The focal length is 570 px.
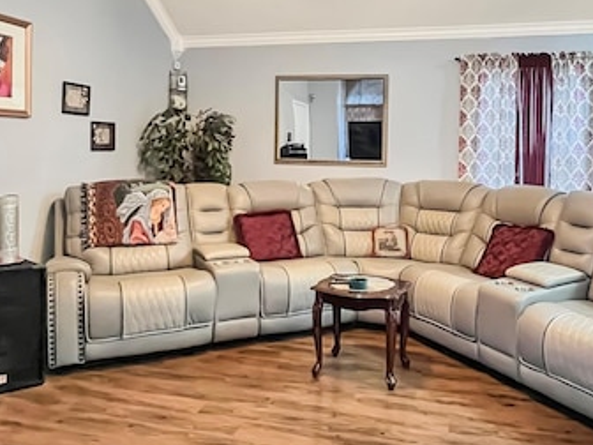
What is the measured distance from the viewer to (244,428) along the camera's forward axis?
2910 millimetres

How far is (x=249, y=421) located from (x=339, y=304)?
80 cm

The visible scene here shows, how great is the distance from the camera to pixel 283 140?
572 centimetres

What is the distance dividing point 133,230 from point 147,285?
649 mm

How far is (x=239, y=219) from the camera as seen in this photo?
182 inches

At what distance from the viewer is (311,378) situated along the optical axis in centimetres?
349

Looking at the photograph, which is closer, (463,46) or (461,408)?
(461,408)

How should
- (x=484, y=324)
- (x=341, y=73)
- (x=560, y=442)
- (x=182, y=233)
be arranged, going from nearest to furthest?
1. (x=560, y=442)
2. (x=484, y=324)
3. (x=182, y=233)
4. (x=341, y=73)

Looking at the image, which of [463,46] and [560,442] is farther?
[463,46]

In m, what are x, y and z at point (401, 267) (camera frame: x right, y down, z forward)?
(0.82, 0.33, 4.41)

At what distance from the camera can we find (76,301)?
3527 millimetres

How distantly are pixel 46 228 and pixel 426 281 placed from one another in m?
2.74

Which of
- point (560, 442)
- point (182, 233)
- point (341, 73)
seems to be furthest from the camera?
point (341, 73)

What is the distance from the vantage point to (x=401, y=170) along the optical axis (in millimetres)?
5464

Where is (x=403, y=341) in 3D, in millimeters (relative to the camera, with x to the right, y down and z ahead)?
(670, 723, 3609)

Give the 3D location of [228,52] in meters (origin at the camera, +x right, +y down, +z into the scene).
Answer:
(-0.70, -1.77, 5.73)

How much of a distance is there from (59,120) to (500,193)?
3387 millimetres

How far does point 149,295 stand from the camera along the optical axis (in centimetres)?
368

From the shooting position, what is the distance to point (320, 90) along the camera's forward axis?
220 inches

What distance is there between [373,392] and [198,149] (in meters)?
3.04

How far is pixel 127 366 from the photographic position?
147 inches

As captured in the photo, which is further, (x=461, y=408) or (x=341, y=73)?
(x=341, y=73)

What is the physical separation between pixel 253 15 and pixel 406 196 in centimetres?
231
